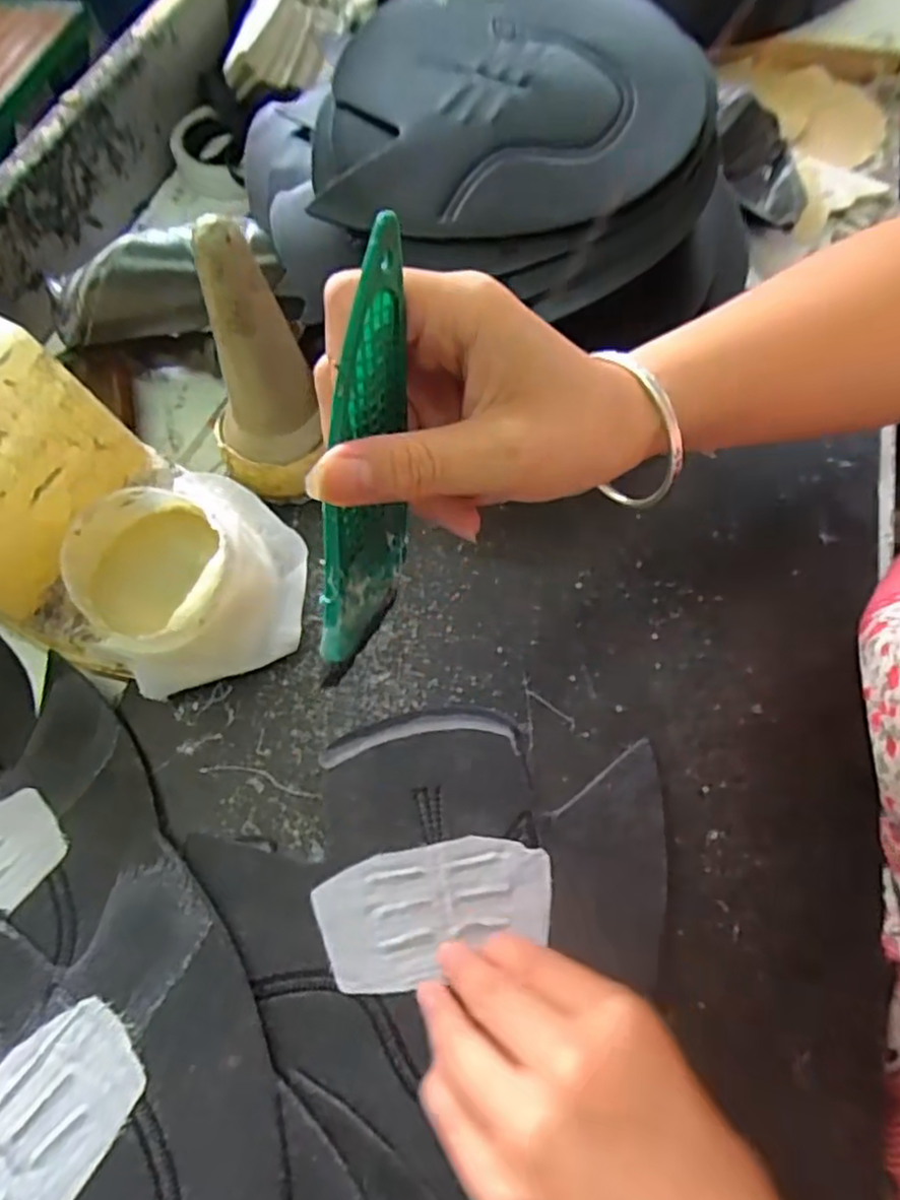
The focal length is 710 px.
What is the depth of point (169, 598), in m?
0.295
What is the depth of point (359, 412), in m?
0.213
